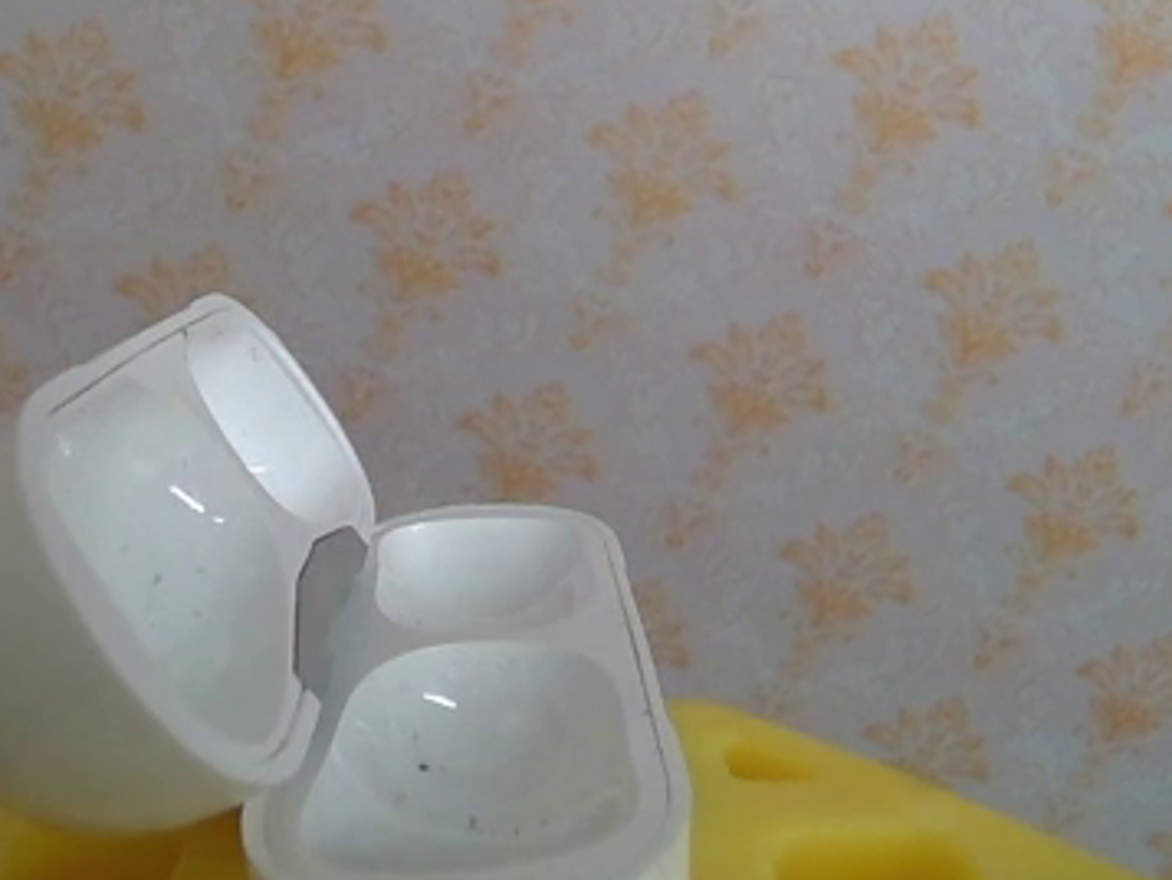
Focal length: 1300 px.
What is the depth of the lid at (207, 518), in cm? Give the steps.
True size: about 2.4 cm
Endpoints: (108, 354), (318, 699)
Size in the image = sqrt((318 - 108)^2 + (699 - 354)^2) = 404 px
Depth = focal length * true size / size in the image = 1300 * 2.4 / 404 = 7.7 cm
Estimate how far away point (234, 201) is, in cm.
49.0
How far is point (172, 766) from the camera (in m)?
0.061
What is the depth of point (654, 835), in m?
0.061
